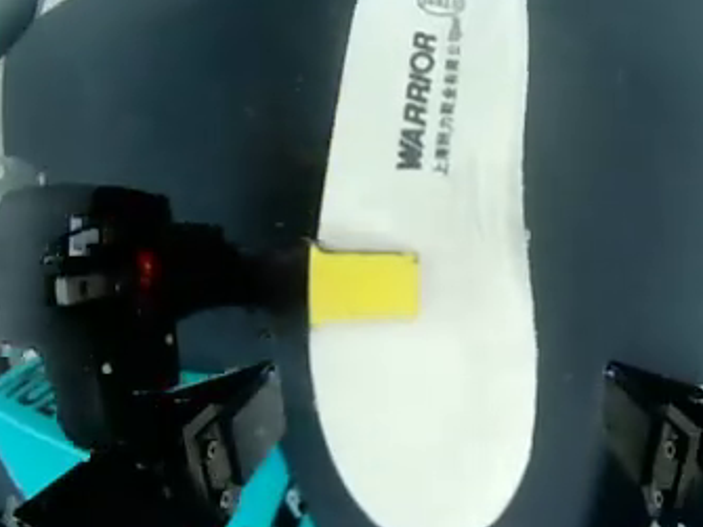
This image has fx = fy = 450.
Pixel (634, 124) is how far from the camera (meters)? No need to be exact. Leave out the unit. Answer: 0.25
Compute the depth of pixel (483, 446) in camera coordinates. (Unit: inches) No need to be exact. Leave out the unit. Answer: 6
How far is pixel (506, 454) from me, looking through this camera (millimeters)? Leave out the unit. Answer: 155
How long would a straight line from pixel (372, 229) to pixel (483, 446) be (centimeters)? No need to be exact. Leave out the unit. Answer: 9
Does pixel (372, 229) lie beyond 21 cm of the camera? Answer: No.
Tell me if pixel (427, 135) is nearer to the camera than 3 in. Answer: No.
